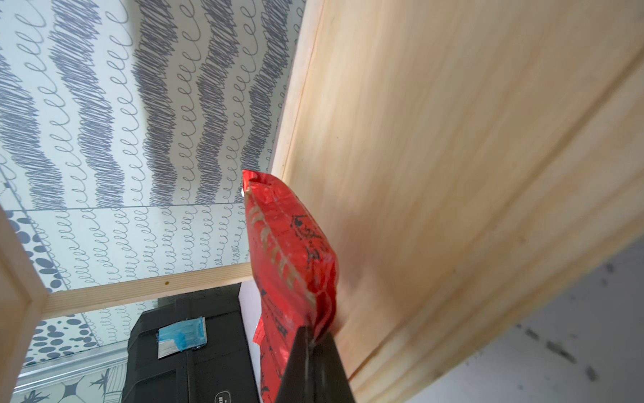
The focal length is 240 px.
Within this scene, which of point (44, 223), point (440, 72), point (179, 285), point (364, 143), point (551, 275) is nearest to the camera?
point (551, 275)

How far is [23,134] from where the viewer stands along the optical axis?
0.22 meters

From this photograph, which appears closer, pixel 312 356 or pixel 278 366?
pixel 312 356

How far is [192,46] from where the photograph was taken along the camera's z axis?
0.748 feet

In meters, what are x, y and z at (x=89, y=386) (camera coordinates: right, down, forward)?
(-0.469, 0.346, 0.465)

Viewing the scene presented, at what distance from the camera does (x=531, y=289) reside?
0.218ft

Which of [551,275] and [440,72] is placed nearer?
[551,275]

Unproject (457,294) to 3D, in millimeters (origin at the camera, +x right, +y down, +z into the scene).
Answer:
(45, 29, 82)

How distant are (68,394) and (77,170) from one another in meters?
0.48

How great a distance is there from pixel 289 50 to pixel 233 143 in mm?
127

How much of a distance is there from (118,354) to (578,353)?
0.71 m

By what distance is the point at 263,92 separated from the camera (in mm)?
285

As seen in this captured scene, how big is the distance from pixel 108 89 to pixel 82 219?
0.574ft

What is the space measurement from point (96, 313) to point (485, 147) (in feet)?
2.00

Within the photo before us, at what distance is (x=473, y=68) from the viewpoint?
0.253 feet

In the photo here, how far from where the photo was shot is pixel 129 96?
0.761 feet

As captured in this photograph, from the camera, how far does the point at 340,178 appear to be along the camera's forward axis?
0.14 meters

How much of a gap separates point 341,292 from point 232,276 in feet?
0.58

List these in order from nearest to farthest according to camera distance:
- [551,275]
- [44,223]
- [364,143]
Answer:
1. [551,275]
2. [364,143]
3. [44,223]

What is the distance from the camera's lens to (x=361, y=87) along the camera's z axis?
0.12 m

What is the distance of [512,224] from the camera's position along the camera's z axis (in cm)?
6.9

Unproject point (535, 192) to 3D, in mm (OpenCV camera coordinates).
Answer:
(54, -2, 65)

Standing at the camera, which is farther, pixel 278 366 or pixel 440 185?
pixel 278 366
